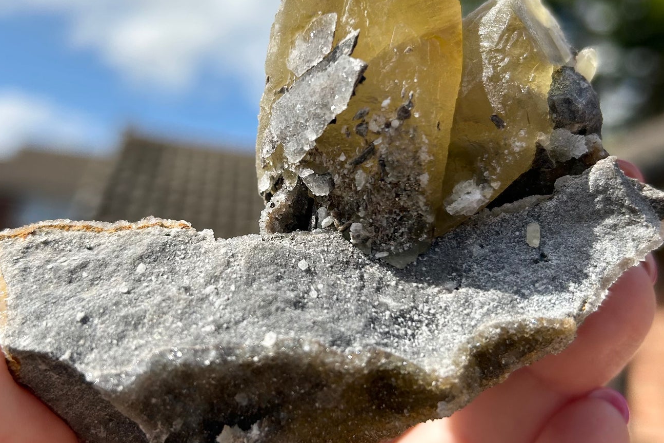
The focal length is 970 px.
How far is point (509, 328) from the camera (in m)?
0.13
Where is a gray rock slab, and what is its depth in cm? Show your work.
Position in the image: (294, 332)
Endpoints: (18, 381), (662, 240)
Span in the image = √((662 − 18)² + (381 − 240)²) = 659 px
Actual span ≈ 9.1 cm
Distance = focal length × actual span / span in the image = 970 × 9.1 / 659 = 13.4 cm
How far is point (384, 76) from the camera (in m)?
0.14
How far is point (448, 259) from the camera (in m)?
0.15
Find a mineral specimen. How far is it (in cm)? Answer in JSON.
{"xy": [332, 226], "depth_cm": 15.0}
